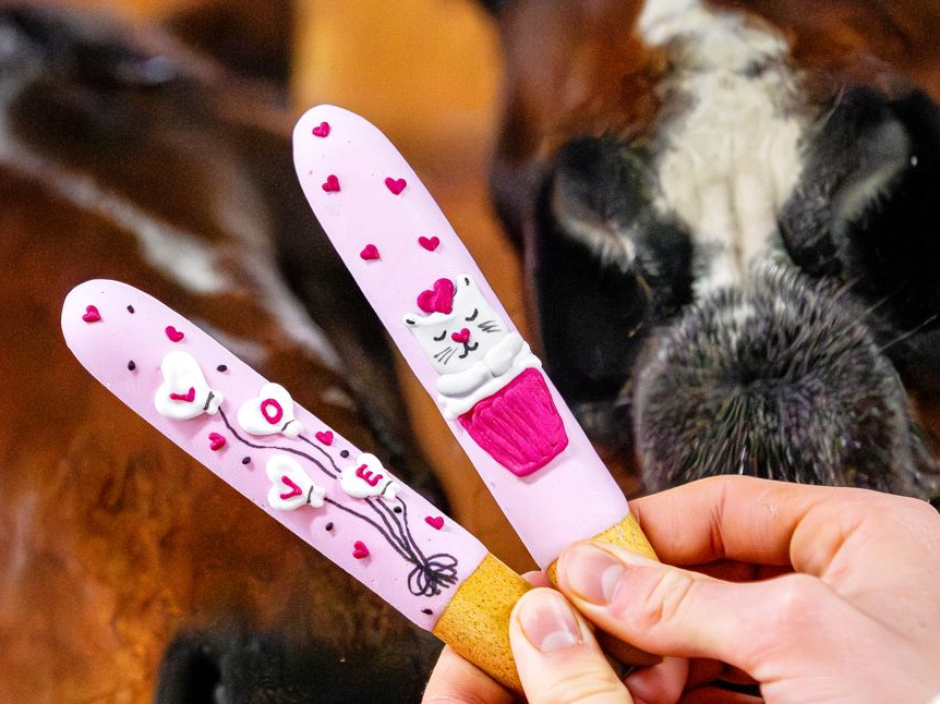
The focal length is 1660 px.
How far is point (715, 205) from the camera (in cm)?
43.6
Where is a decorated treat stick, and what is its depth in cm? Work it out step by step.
Position in the image: (460, 340)
Opposite edges: (311, 110), (649, 556)
Size in the image = √((649 - 311)² + (556 - 110)²) = 560 px
True size ≈ 13.5 cm
Distance = focal length · true size / size in the image = 1660 · 13.5 / 560 = 40.0 cm
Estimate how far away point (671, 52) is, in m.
0.448
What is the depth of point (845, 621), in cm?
34.7
